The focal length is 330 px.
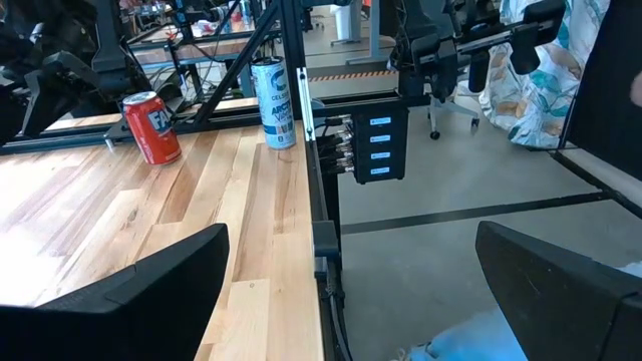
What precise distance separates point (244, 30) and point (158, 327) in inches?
77.84

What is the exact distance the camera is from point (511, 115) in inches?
92.43

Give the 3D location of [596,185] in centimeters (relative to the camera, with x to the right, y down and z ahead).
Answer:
(155.9, 1.1, 183.2)

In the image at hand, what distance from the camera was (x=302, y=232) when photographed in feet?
1.393

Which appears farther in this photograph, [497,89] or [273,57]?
[497,89]

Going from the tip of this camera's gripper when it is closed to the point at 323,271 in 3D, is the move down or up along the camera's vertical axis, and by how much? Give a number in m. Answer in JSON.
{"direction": "down", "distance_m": 0.071}

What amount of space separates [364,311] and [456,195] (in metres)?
0.941

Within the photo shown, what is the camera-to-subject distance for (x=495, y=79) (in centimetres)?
249.1

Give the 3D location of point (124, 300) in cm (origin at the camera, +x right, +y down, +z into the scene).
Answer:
(-3.7, 2.2, 6.0)

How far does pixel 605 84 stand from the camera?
1.807 metres

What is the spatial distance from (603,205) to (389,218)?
1.120 metres

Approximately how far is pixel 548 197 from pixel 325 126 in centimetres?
162.6

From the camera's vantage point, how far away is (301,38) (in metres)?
0.633

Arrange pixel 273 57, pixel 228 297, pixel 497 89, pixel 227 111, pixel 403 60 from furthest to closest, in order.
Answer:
pixel 497 89 → pixel 227 111 → pixel 403 60 → pixel 273 57 → pixel 228 297

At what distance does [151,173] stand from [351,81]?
2.727 metres

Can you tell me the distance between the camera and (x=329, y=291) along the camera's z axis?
31.8 cm

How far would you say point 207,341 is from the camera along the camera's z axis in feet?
1.011

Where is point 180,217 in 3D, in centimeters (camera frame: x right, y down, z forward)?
(-20.9, 4.9, 47.2)

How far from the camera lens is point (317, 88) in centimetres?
300.2

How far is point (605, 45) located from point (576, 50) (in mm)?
124

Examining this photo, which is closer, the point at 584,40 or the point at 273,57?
the point at 273,57

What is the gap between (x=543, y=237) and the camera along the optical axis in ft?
5.055

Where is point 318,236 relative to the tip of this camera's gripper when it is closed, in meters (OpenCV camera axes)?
(-0.015, 0.035, 0.225)

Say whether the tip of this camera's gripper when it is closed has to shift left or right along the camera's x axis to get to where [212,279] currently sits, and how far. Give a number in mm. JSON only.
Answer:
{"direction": "left", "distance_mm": 42}

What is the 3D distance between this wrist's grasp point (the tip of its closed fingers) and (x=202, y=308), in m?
0.050

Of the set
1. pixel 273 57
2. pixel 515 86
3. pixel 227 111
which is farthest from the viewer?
pixel 515 86
